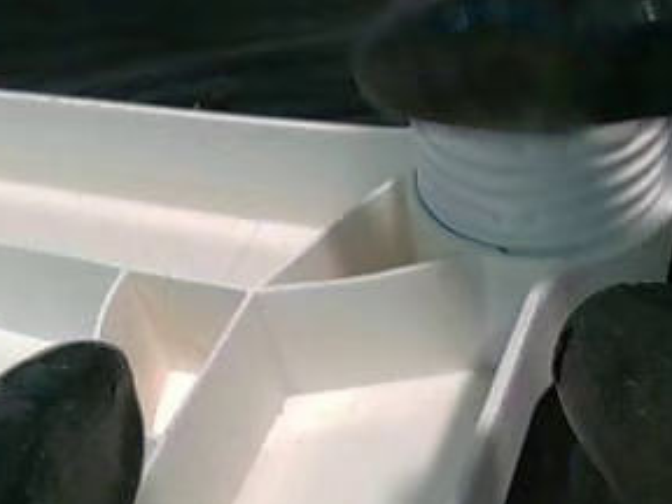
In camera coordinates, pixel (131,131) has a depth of 216 mm.
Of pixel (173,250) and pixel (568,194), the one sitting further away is pixel (173,250).
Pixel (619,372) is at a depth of 93 mm.
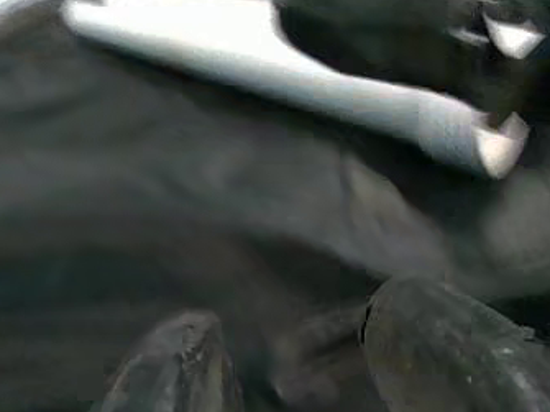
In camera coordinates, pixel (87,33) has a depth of 417 mm.
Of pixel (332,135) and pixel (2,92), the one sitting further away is pixel (2,92).
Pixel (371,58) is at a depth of 177 mm.
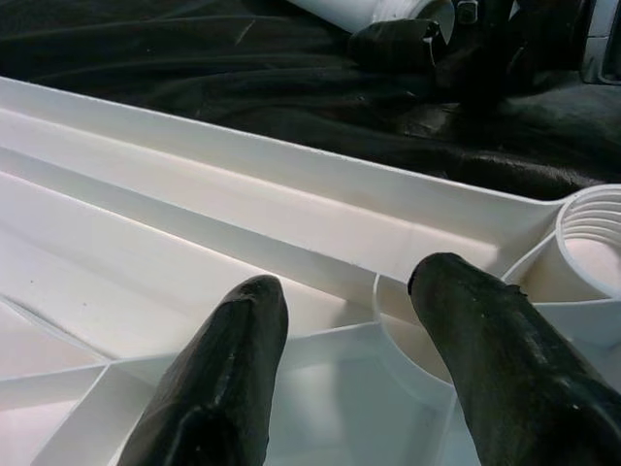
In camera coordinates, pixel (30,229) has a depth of 193 mm.
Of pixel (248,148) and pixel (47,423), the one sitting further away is pixel (248,148).
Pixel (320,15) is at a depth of 281 mm.
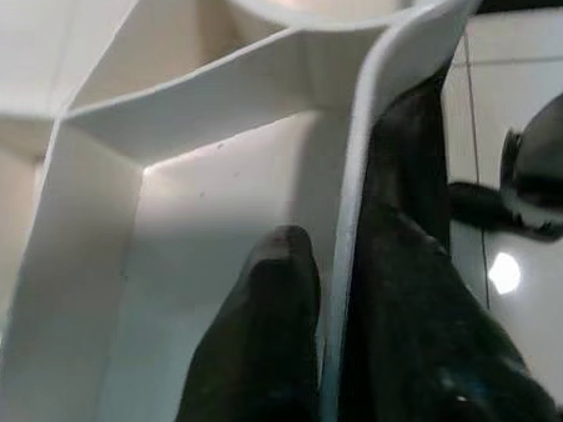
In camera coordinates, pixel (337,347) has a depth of 77 mm.
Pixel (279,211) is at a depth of 129 mm.
